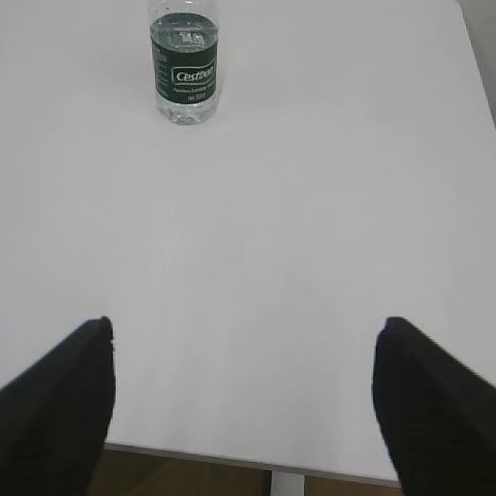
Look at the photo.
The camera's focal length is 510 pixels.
Input: What distance lies between the dark green label at (186, 76) and the tips of the gripper?
[1] 0.362 metres
[2] 1.349 metres
[3] 0.699 metres
Output: 1
Input: What distance lies between the bottle at (184, 25) and the tips of the gripper?
[1] 0.351 metres
[2] 0.246 metres
Output: 1
